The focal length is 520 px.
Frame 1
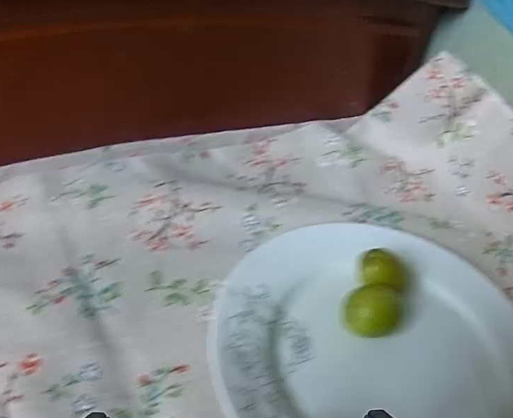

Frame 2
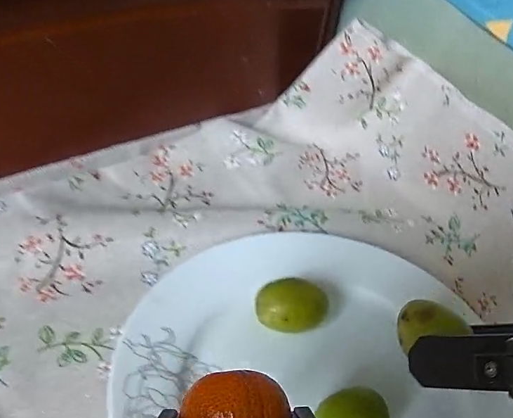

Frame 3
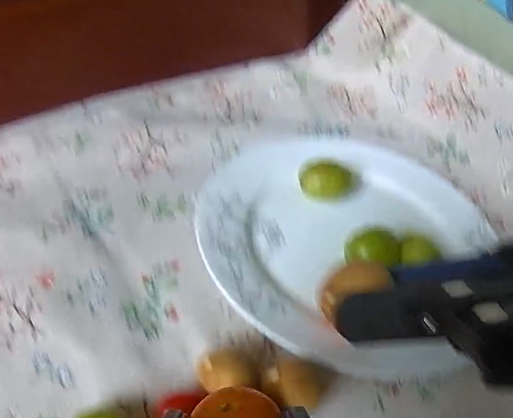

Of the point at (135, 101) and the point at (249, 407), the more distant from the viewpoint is the point at (135, 101).
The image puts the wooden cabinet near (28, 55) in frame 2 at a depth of 0.264 meters.
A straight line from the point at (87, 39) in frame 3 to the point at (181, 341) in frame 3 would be 0.237 meters long.
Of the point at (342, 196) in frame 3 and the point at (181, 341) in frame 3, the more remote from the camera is the point at (342, 196) in frame 3.
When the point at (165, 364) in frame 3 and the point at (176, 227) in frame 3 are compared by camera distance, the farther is the point at (176, 227) in frame 3.
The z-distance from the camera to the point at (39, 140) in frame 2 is 0.304 meters.
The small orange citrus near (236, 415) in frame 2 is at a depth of 0.134 meters.
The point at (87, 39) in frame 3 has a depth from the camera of 0.365 meters.
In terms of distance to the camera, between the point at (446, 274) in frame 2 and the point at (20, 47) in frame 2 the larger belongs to the point at (446, 274) in frame 2.
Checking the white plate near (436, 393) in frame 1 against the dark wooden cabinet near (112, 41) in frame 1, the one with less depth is the white plate.
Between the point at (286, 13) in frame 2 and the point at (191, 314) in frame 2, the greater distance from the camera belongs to the point at (286, 13) in frame 2.
